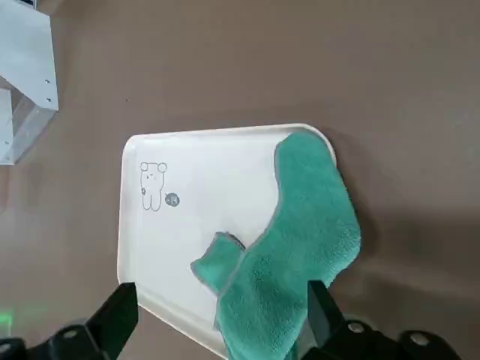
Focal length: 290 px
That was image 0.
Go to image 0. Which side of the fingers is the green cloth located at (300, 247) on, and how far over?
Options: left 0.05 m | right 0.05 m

right 0.05 m

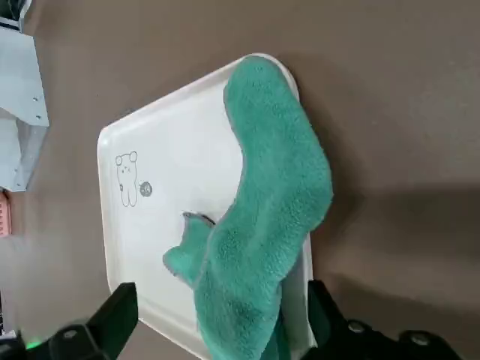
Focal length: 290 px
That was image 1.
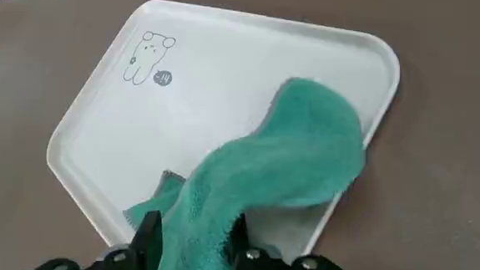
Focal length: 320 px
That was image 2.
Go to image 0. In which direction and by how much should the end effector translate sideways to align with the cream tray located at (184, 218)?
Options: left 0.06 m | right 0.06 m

left 0.06 m

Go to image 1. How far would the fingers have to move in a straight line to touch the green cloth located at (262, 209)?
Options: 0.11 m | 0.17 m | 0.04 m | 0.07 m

0.04 m

